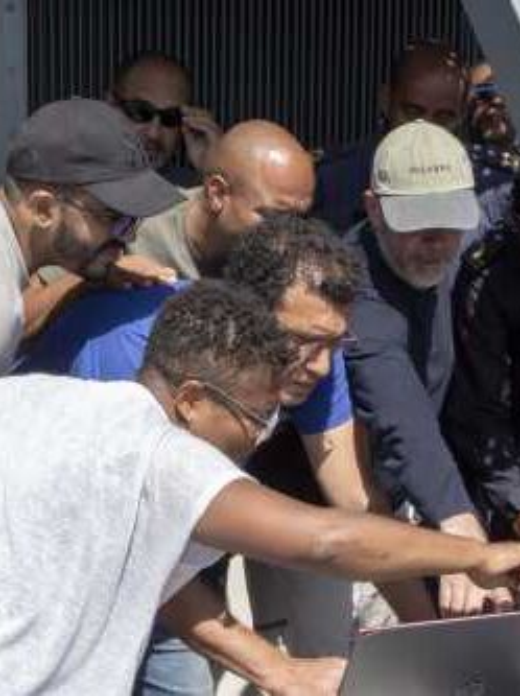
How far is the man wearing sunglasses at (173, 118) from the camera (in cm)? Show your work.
Edges: (126, 58), (204, 171)
Actual span ≈ 32.5 cm
Apparent span = sqrt((204 - 126)^2 + (171 - 58)^2) = 137 px
Focal length ≈ 1700 px
Depth = focal length * actual span / apparent span = 1700 * 32.5 / 137 = 403.3 cm
